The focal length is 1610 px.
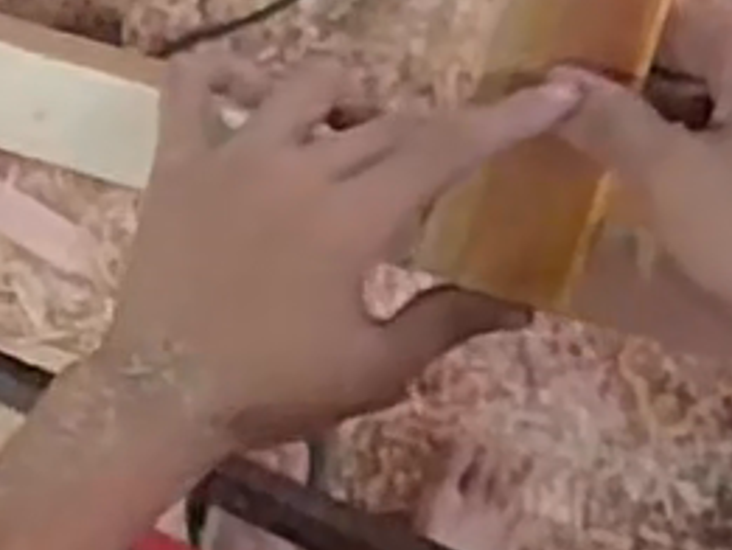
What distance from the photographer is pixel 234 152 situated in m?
0.52

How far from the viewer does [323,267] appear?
488 mm

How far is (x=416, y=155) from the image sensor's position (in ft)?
1.62

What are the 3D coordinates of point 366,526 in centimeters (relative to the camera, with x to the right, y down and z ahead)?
(-0.1, 12.4, 81.0)

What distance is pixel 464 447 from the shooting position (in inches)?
56.08

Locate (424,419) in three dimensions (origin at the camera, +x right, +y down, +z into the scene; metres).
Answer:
(0.049, 0.125, 1.435)

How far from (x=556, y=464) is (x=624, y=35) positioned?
928mm

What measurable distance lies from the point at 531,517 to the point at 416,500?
3.80 inches

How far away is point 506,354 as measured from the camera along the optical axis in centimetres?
143.6

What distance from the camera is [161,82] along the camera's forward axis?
20.93 inches

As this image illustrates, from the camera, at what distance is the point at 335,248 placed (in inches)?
19.21

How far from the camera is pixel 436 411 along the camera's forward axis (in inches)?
56.50

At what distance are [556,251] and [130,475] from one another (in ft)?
0.51

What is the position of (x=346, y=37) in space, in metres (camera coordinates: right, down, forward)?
(-0.018, -0.213, 1.457)

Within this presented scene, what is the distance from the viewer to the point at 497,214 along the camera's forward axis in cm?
53.3
